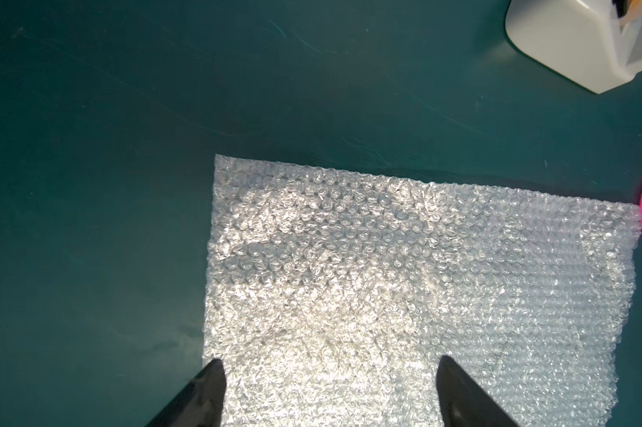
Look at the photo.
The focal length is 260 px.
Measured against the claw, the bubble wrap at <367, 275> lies right.
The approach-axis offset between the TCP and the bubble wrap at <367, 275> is 0.097 m.
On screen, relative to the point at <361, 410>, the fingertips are higher.
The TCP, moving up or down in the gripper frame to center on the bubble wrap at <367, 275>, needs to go 0.055 m down.
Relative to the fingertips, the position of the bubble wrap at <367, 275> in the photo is higher.
